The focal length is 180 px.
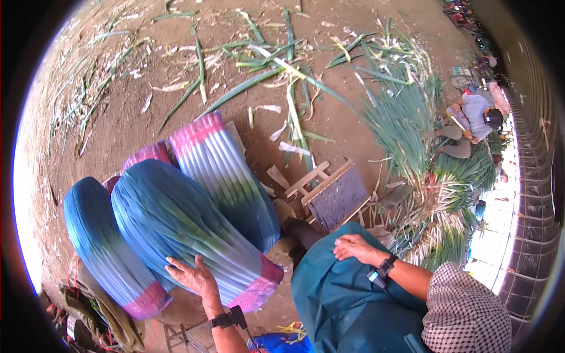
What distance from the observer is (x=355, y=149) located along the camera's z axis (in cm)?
114.2

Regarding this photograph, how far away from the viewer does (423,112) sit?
1.109m

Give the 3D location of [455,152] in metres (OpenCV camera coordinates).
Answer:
(1.729, -0.313, 1.299)

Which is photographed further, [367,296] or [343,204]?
[343,204]

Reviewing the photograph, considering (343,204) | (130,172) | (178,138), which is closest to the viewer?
(130,172)

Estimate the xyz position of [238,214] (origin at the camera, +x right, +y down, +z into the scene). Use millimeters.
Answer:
(-205, 125, 686)

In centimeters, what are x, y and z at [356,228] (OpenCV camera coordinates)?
(25.2, 17.9, 65.0)

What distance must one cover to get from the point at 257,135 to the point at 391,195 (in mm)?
1045

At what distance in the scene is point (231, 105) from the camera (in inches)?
33.78

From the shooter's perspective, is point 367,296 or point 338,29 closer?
point 367,296

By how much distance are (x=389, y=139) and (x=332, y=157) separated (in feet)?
1.619

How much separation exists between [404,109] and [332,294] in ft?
4.359

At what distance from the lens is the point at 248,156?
3.001 ft

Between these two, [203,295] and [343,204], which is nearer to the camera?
[203,295]

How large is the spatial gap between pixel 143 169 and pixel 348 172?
82.9 centimetres

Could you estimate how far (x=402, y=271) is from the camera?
372 mm

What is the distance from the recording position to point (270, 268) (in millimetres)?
624

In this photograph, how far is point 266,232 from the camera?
0.738m

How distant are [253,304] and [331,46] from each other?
1579 mm

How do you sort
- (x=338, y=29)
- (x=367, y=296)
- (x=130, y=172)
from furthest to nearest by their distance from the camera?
(x=338, y=29) > (x=367, y=296) > (x=130, y=172)

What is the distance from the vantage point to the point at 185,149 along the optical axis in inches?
25.41

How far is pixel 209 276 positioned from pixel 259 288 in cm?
23.9

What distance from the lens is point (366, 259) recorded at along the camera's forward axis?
17.95 inches
